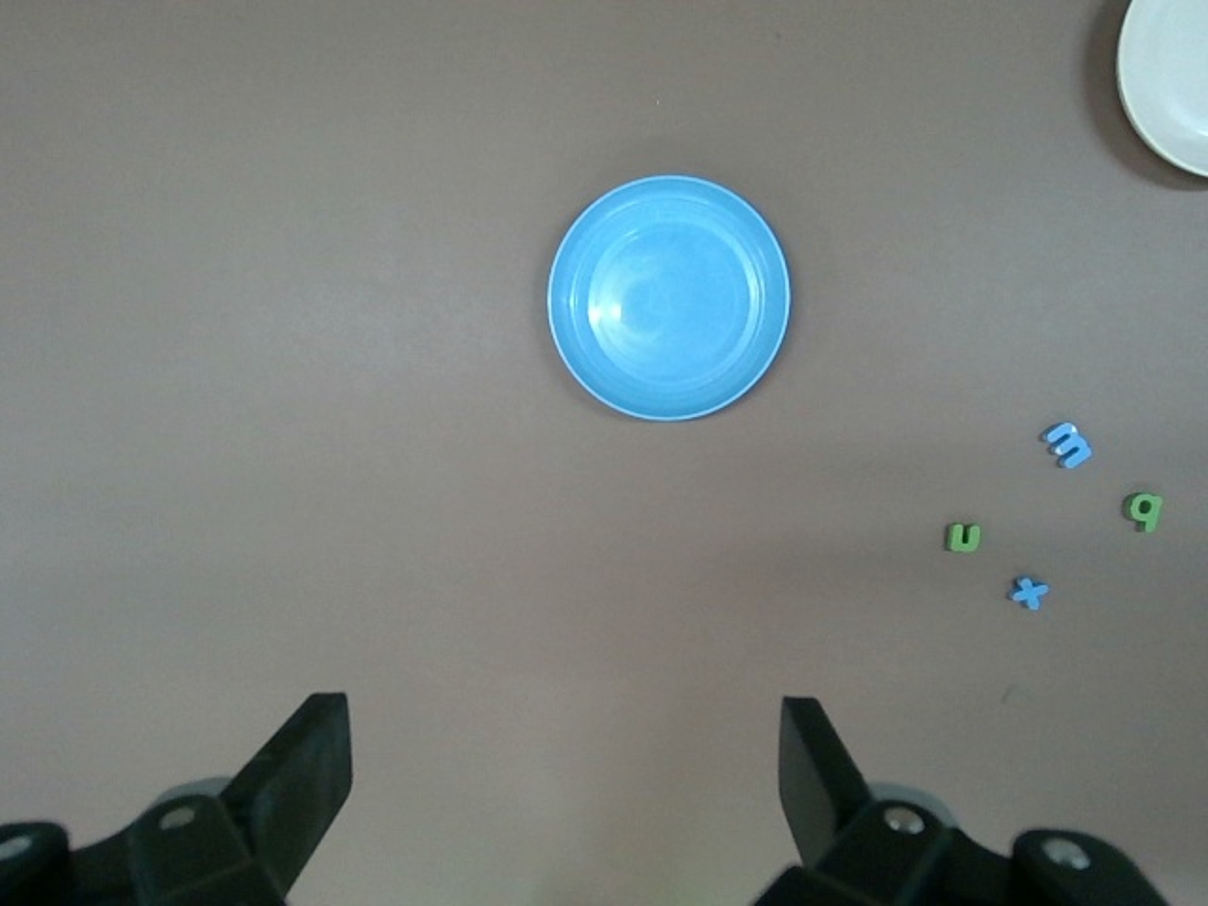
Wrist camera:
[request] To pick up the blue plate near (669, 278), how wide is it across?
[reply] 20.2 centimeters, roughly.
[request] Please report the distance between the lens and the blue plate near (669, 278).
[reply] Roughly 62.0 centimeters from the viewpoint.
